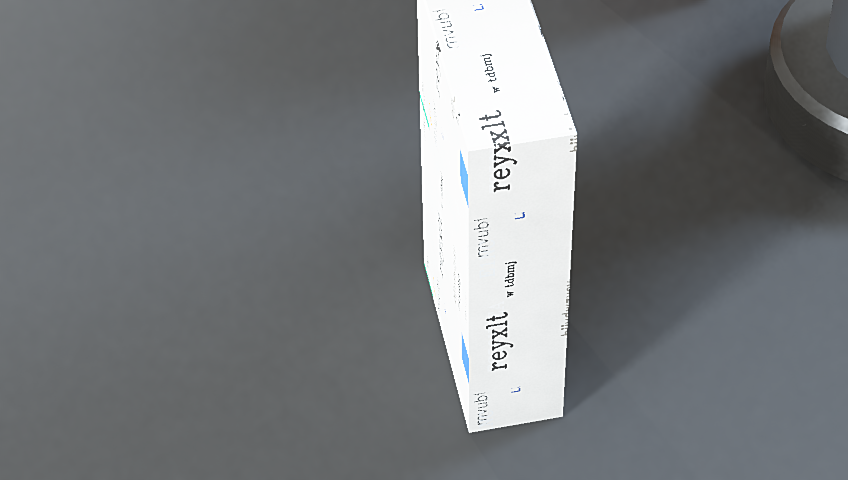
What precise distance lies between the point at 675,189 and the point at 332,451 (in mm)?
196

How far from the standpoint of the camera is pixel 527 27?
0.755m

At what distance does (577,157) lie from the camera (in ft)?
3.059

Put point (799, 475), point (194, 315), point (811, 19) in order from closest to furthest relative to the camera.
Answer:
point (799, 475) → point (194, 315) → point (811, 19)

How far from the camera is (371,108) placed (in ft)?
3.131

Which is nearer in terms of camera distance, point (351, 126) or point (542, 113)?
point (542, 113)

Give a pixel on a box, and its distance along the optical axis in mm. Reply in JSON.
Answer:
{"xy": [496, 205], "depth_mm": 740}

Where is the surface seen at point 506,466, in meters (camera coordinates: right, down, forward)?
(0.032, 0.087, 0.826)

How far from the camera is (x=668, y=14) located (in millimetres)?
991

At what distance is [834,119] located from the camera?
0.898 m

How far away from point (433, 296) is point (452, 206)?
0.354 feet

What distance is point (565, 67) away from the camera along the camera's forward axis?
3.180 ft

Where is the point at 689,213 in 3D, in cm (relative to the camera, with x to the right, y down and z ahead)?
(11.2, -1.1, 91.0)

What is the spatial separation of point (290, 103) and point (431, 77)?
0.190m

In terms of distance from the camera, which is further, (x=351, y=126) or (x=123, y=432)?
(x=351, y=126)

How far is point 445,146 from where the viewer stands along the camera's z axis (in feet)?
2.527

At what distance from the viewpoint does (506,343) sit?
798mm

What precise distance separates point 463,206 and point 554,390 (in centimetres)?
11.0
